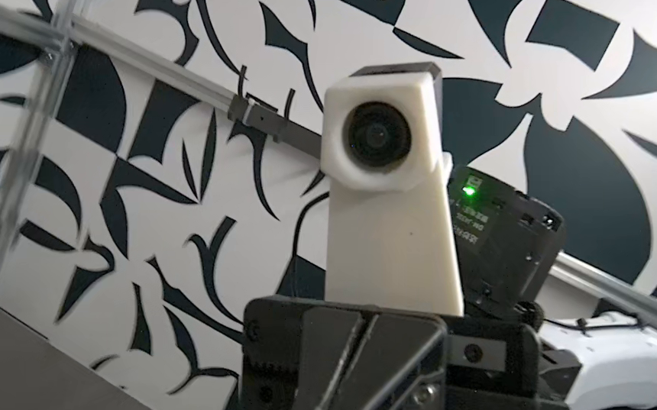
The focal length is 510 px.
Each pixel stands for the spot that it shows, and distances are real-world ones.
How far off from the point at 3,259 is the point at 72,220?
0.15 m

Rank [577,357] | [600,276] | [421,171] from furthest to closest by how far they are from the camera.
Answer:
1. [600,276]
2. [577,357]
3. [421,171]

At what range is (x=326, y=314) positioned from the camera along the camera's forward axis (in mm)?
164

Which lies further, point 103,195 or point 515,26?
point 103,195

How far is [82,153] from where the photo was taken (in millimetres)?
819

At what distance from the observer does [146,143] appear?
2.631 feet

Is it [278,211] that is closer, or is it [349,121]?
[349,121]

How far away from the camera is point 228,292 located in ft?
2.59

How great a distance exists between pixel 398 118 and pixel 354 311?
0.06 meters

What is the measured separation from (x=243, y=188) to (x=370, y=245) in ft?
2.03

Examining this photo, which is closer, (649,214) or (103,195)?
(649,214)

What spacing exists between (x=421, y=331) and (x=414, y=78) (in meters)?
0.07

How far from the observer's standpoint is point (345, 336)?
0.15 metres

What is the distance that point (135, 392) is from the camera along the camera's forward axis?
819 mm

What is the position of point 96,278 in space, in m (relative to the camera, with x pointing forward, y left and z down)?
(0.822, 0.391, 0.116)

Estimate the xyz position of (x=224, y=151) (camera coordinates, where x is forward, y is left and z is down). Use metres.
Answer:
(0.783, 0.163, -0.076)

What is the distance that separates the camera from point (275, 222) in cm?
77.4

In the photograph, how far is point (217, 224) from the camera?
0.79m

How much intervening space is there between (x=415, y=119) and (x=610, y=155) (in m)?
0.65

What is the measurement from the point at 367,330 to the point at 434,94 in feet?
0.23

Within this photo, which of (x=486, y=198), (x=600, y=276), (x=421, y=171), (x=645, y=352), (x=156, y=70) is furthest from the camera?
(x=156, y=70)

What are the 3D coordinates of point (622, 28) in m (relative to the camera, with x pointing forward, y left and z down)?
(0.705, -0.367, -0.206)

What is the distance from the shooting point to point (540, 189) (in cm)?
72.2
